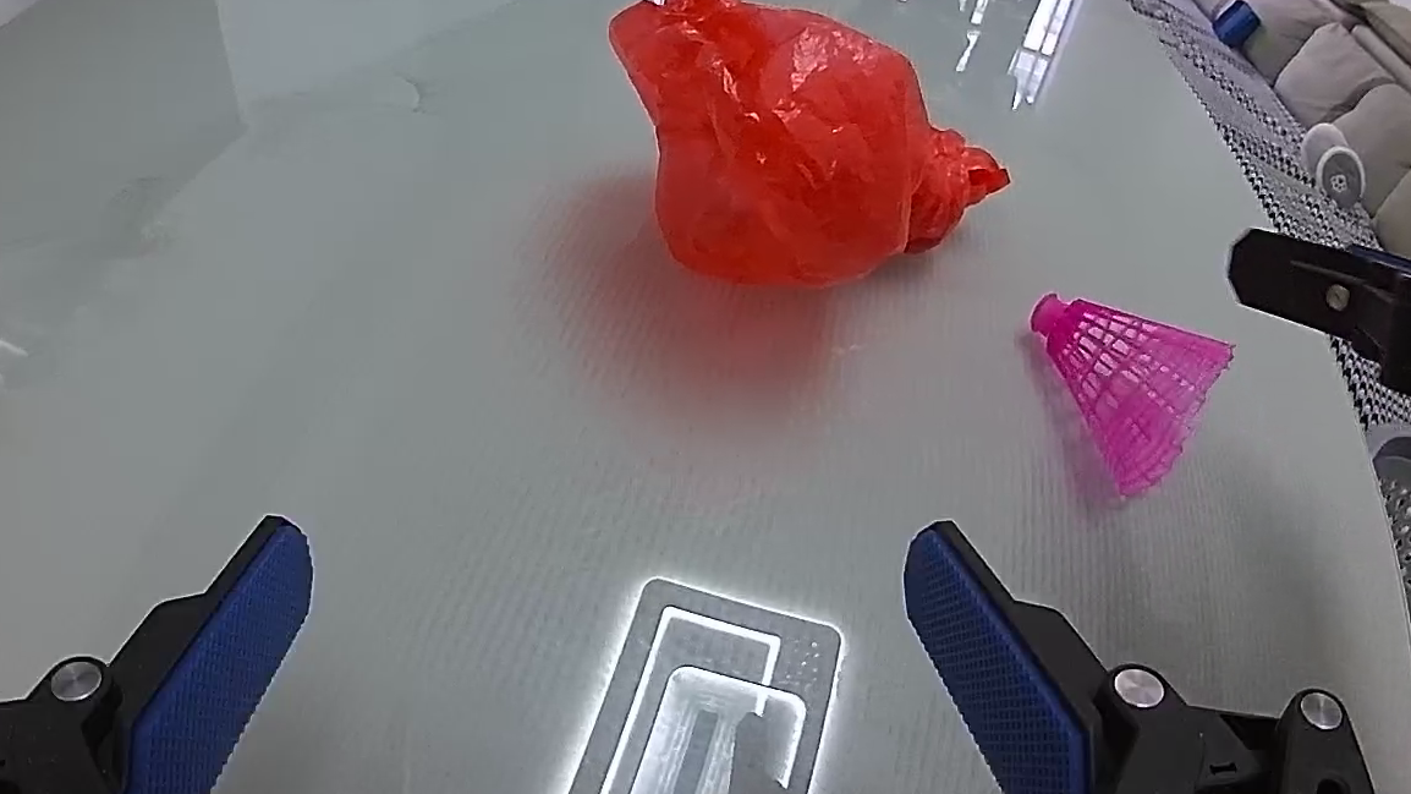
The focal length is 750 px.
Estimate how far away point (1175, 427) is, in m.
0.173
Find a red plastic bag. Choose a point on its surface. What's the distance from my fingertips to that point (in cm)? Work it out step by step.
Where the fingertips would meet: at (608, 513), depth ~ 13.1 cm
Red plastic bag: at (802, 162), depth ~ 15.9 cm
Ahead = object depth - fingertip depth = 15.9 - 13.1 = 2.8 cm
Right of the fingertips ~ 4.2 cm
Down from the fingertips ~ -6.9 cm
Total distance = sqrt(ahead**2 + right**2 + down**2) = sqrt(2.8**2 + 4.2**2 + (-6.9)**2) = 8.5 cm
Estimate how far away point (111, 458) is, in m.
0.173
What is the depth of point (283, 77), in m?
0.312
